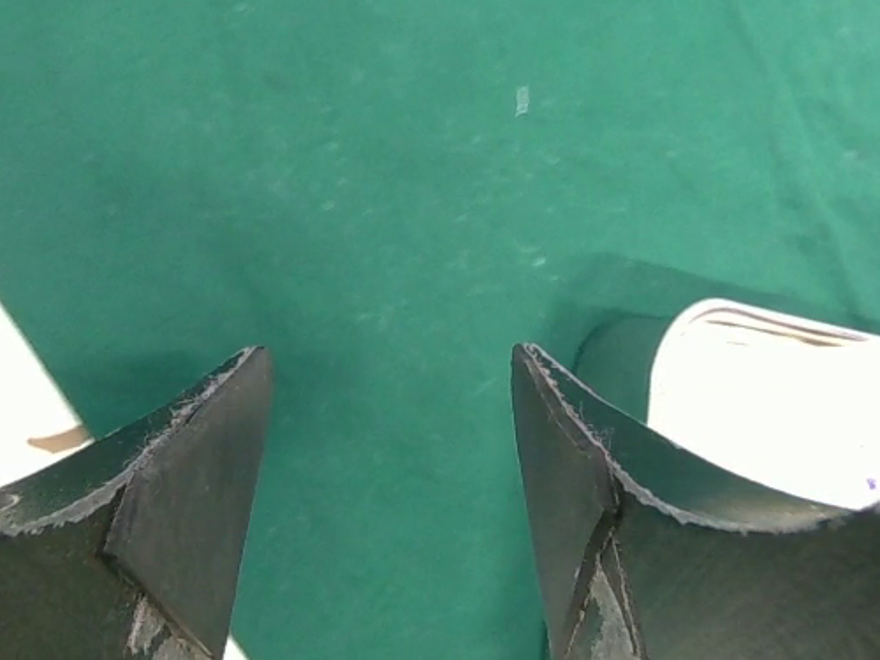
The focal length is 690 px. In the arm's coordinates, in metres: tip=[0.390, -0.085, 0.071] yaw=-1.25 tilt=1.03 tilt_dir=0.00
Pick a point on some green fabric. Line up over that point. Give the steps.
Green fabric: pixel (198, 66)
Spot straight below the gripper: (309, 346)
Offset right in the image ≈ -0.035 m
Offset up in the image ≈ 0.077 m
Image right, in the arm's axes = (cos(yaw), sin(yaw)) = (cos(-1.25), sin(-1.25)) = (0.315, -0.949)
Image up, in the arm's axes = (-sin(yaw), cos(yaw)) = (0.949, 0.315)
Move = offset right * image right + offset up * image up = -0.035 * (0.315, -0.949) + 0.077 * (0.949, 0.315) = (0.062, 0.057) m
Target = tip + move = (0.390, -0.085) + (0.062, 0.057) = (0.452, -0.028) m
Length of the move = sqrt(0.062^2 + 0.057^2) = 0.084 m
Lined up to begin with (within 0.02 m)? 0.084 >= 0.02, so no
